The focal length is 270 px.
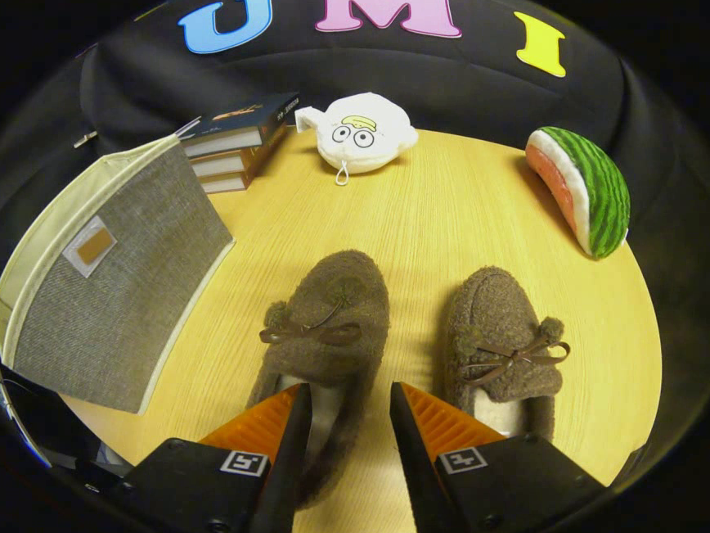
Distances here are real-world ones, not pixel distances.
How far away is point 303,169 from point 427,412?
1.449 feet

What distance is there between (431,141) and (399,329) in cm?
47.5

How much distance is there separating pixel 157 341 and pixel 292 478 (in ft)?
0.757

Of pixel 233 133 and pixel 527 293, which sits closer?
pixel 527 293

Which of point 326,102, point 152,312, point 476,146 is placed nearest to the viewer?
point 152,312

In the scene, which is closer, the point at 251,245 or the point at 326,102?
the point at 251,245

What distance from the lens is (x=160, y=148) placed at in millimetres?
165

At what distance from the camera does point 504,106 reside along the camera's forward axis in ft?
1.716

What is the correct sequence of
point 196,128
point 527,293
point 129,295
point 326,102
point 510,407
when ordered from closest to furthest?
point 510,407 → point 129,295 → point 527,293 → point 196,128 → point 326,102

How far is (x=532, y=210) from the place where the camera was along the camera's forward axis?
0.349 meters

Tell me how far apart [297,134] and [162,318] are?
523 millimetres

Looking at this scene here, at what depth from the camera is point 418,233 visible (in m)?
0.320

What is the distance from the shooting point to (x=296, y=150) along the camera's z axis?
1.581 ft

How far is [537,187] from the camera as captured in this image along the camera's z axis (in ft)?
1.307

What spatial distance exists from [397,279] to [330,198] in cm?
17.8

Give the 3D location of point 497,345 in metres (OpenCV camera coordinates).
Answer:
(0.096, 0.059, 0.154)

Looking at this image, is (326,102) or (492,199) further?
(326,102)

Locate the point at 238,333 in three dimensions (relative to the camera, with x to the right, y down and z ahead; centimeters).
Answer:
(-11.6, 7.5, 24.1)

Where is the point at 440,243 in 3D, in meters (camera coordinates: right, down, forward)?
(0.102, -0.032, 0.308)

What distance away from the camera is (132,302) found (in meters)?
0.172

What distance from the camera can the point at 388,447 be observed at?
0.167m

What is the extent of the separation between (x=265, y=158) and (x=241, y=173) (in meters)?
0.104

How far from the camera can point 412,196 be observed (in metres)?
0.369
